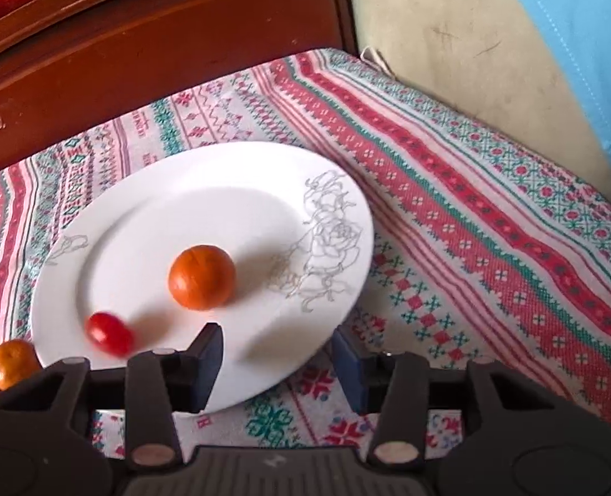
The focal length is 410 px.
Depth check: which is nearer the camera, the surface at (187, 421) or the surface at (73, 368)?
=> That's the surface at (73, 368).
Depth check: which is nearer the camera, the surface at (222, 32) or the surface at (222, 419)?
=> That's the surface at (222, 419).
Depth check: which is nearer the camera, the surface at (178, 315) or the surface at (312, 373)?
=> That's the surface at (312, 373).
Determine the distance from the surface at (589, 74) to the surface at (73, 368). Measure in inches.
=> approx 10.3 inches
